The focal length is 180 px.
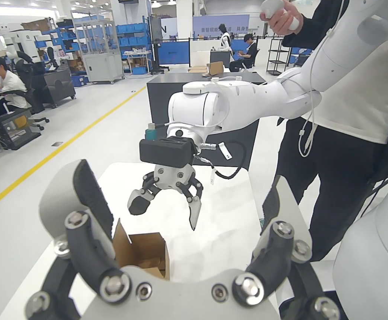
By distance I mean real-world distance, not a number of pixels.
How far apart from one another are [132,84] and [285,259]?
566.5cm

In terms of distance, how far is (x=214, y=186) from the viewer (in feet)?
2.143

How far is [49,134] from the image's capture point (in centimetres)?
248.9

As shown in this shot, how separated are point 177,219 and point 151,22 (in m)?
7.010

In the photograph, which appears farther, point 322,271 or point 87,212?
point 322,271

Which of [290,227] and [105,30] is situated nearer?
[290,227]

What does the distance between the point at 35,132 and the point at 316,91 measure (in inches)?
132.93

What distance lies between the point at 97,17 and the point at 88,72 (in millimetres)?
1488

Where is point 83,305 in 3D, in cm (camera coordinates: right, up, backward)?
(-24.0, -31.8, -34.2)

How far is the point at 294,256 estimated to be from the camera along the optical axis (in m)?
0.078

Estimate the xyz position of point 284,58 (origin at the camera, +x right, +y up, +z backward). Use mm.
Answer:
(2628, 2943, -5318)

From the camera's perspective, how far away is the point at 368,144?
55.2 centimetres

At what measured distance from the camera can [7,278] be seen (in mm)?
883

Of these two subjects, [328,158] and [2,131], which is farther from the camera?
[2,131]

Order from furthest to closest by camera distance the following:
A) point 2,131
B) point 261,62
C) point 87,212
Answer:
point 261,62 → point 2,131 → point 87,212

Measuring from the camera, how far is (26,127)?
89.98 inches

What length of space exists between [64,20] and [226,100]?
7241mm

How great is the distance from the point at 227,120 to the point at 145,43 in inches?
262.18

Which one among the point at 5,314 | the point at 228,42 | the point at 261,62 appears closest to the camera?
the point at 5,314

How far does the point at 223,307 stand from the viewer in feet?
0.170

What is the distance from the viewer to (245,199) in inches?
23.56

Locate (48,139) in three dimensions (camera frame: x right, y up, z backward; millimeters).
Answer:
(-2076, 301, -2350)

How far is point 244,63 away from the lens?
440.7 centimetres
